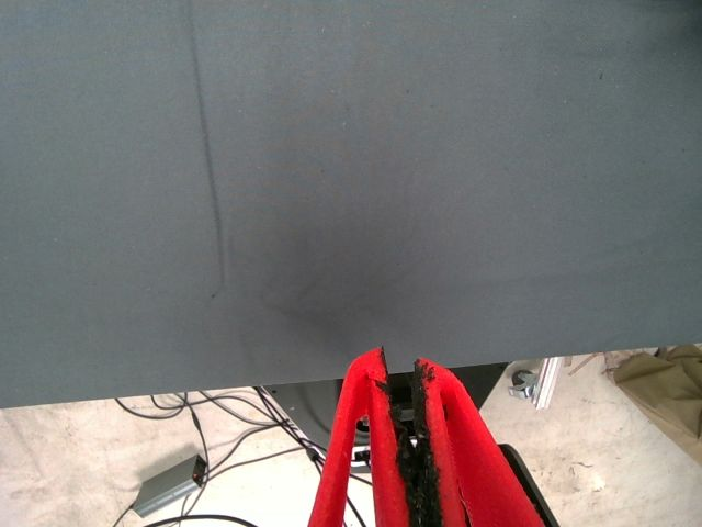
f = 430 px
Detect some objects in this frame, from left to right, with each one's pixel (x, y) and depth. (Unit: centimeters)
gray power adapter: [185, 478]; 132.7 cm
brown fabric bag: [667, 387]; 144.7 cm

